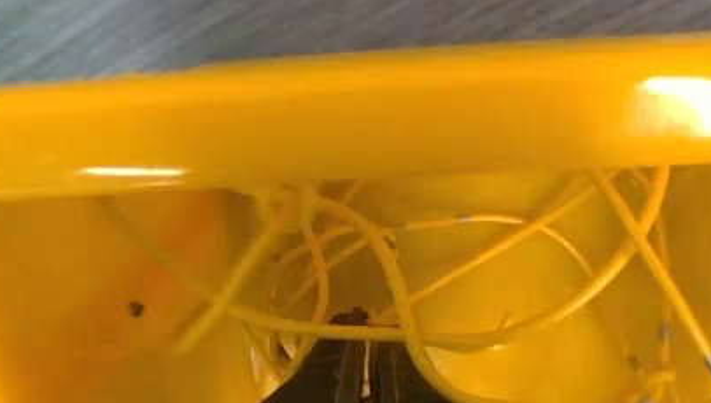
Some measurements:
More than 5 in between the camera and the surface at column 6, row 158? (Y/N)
N

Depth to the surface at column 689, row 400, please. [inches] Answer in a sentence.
The distance between the lens and the surface at column 689, row 400 is 5.7 in.

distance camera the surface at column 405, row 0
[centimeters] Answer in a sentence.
The distance from the camera to the surface at column 405, row 0 is 13.7 cm.

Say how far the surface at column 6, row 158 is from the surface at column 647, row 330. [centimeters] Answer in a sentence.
As the crow flies, the surface at column 6, row 158 to the surface at column 647, row 330 is 12.2 cm.

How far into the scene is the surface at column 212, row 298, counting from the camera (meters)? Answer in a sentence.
Seen from the camera, the surface at column 212, row 298 lies at a depth of 0.125 m.

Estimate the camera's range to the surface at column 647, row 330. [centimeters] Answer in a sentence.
The camera is separated from the surface at column 647, row 330 by 14.7 cm.

